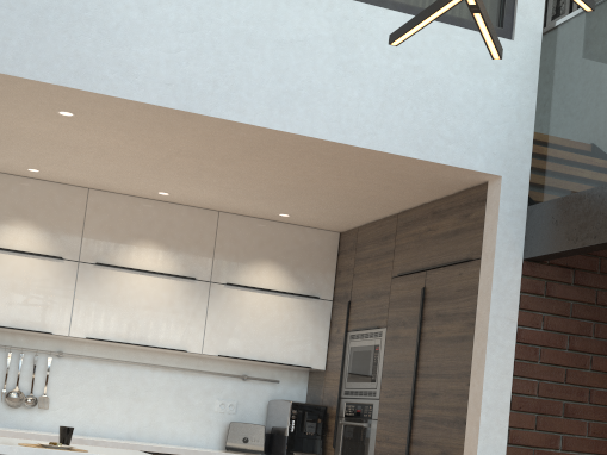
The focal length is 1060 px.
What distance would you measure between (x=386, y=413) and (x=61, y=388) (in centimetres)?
216

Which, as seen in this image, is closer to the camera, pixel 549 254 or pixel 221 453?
pixel 549 254

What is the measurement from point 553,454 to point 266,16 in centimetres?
254

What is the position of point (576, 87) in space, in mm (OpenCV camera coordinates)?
(1312, -669, 5186)

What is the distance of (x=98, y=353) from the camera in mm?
6848

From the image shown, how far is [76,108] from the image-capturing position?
4.92 meters

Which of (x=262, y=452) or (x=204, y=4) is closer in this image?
(x=204, y=4)

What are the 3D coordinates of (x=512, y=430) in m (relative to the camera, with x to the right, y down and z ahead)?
(1.02, 0.99, 5.13)

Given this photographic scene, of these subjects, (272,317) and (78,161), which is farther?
(272,317)

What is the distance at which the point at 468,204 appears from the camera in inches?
220

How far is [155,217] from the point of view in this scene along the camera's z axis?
6.79m

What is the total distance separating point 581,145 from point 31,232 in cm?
334

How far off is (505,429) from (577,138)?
1.44 meters

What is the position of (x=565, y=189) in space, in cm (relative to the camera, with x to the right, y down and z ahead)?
(125, -18, 511)

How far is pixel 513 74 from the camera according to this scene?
540cm

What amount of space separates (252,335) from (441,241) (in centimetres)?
168

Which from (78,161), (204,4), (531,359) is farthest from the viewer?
(78,161)

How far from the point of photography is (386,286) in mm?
6361

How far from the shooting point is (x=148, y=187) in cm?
646

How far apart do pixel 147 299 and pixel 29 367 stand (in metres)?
0.88

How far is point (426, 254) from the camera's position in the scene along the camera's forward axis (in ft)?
19.5

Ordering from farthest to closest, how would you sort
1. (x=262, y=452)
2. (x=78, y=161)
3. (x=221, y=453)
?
(x=262, y=452) → (x=221, y=453) → (x=78, y=161)

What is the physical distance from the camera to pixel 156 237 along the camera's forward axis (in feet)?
22.2
